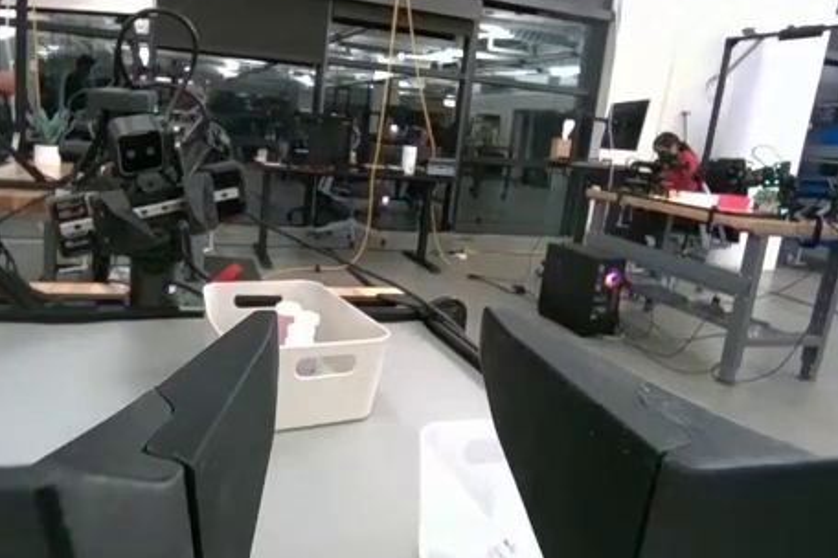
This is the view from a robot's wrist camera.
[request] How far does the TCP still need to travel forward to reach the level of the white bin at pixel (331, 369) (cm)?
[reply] 34.2
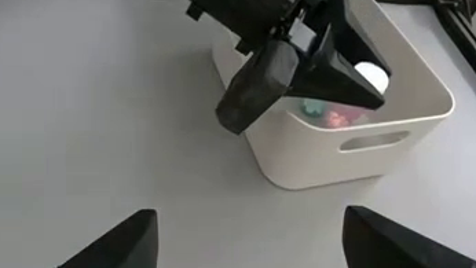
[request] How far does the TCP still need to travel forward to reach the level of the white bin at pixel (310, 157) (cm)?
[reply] 19.6
